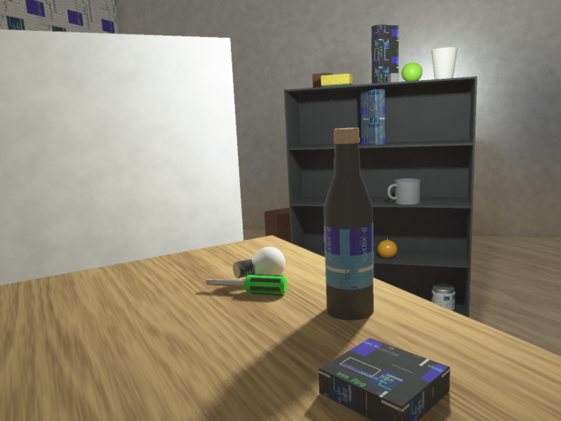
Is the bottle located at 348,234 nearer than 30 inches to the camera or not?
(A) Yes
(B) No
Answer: A
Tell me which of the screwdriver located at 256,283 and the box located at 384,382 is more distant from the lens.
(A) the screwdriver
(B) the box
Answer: A
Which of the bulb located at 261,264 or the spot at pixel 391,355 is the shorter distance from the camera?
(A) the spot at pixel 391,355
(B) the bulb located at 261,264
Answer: A
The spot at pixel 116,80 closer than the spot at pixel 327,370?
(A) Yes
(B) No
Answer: B
